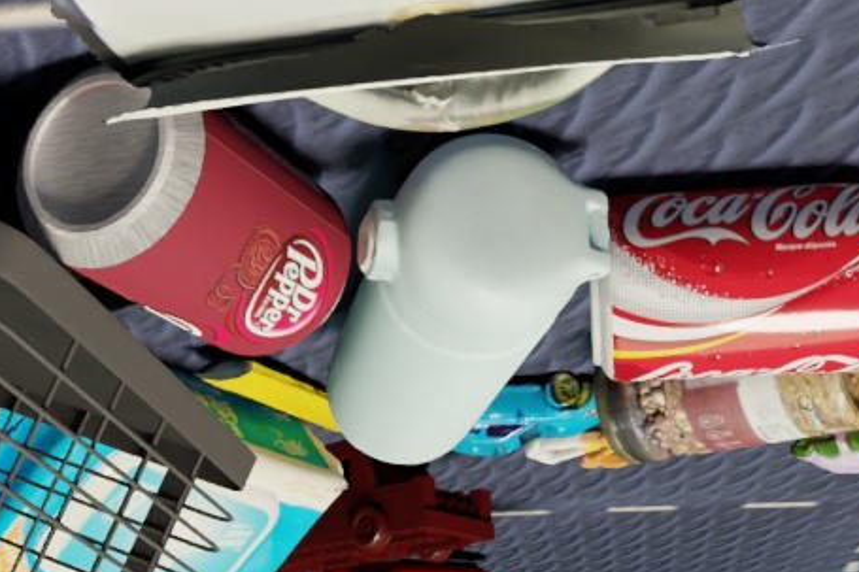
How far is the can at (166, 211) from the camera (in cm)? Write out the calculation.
Edges: (31, 127), (342, 295)
Actual size across the line of sight ≈ 10.9 cm
Size in the image = √((342 - 31)² + (295 - 127)²) = 353 px
Focal length ≈ 1730 px
Distance = focal length · actual size / size in the image = 1730 · 10.9 / 353 = 53.4 cm
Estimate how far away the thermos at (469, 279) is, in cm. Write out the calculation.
Edges: (567, 175), (341, 432)
Actual size across the line of sight ≈ 12.4 cm
Size in the image = √((567 - 341)² + (432 - 175)²) = 342 px
Distance = focal length · actual size / size in the image = 1730 · 12.4 / 342 = 62.7 cm
